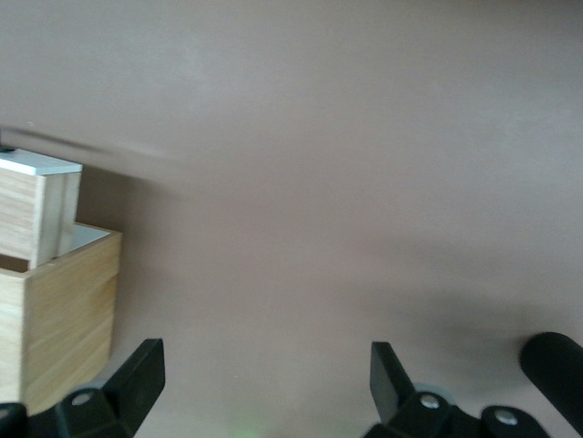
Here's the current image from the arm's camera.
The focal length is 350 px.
The camera sees the surface at (400, 144) at a depth of 53.4 centimetres.
The estimated depth of the surface at (270, 36) from the camera is 50.9 centimetres.
The surface at (361, 239) appears at a camera distance of 57.1 centimetres.
Of the surface at (75, 269) and the surface at (119, 264), the lower depth value goes to the surface at (75, 269).
